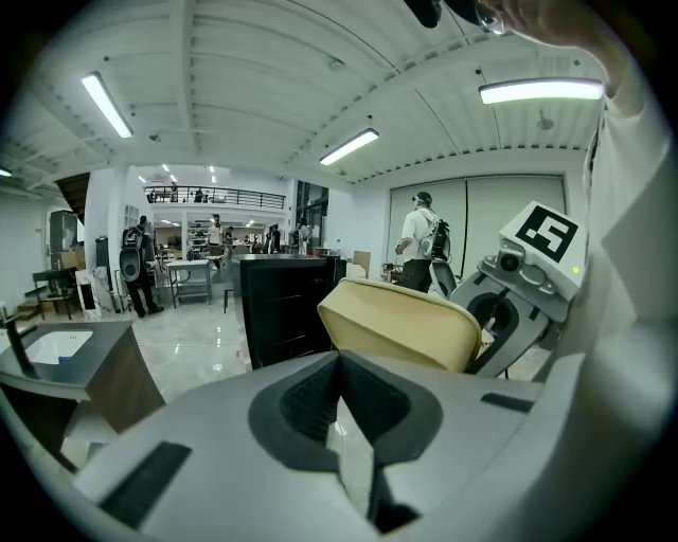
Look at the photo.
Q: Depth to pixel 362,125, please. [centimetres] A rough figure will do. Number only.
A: 187
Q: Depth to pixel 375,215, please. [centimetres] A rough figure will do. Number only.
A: 380
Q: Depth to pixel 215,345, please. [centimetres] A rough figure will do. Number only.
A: 147
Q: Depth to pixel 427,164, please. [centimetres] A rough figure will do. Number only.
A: 266
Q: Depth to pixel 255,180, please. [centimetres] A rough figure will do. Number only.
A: 443
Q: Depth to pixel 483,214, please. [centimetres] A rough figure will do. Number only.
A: 222
